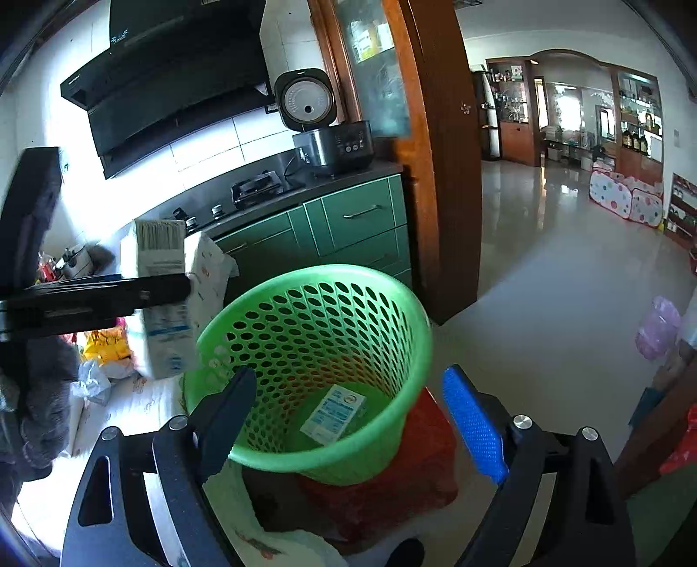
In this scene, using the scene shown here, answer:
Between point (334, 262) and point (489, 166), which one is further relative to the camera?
point (489, 166)

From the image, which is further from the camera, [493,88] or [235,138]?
[493,88]

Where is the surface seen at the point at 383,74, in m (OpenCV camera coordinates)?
(0.145, -0.898, 0.802)

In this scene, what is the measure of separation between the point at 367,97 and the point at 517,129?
166.69 inches

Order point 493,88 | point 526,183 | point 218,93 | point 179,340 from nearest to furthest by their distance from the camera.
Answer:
1. point 179,340
2. point 218,93
3. point 526,183
4. point 493,88

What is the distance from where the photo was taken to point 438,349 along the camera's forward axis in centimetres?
114.7

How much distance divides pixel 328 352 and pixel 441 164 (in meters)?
0.780

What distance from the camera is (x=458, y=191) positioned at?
36.34 inches

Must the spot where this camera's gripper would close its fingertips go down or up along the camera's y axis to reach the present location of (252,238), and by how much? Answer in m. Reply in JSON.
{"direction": "up", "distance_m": 0.225}

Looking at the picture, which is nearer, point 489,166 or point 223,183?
point 223,183

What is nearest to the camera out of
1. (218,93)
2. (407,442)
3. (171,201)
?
(407,442)

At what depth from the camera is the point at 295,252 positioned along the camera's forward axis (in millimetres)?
912

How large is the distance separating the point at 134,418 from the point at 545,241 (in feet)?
7.735

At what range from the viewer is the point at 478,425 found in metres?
0.078

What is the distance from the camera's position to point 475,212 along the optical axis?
101.2 centimetres

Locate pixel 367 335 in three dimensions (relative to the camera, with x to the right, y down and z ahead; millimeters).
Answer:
(30, 56, 391)

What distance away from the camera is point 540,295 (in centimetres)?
124.9

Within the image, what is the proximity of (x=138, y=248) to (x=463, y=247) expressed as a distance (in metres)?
1.159

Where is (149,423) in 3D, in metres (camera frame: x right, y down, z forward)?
(-0.188, 0.121, 0.183)

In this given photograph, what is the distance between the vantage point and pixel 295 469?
160 millimetres

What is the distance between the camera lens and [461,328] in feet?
3.971

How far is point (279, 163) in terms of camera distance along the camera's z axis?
1.191 m

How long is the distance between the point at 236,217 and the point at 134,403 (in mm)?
691

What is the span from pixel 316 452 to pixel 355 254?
89.7 centimetres

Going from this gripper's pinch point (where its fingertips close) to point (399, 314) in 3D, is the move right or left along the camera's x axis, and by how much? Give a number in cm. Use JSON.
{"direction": "right", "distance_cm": 6.0}

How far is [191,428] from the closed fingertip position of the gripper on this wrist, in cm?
8.1

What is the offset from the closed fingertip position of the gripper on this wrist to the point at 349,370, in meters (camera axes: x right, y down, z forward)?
(0.002, 0.090, 0.323)
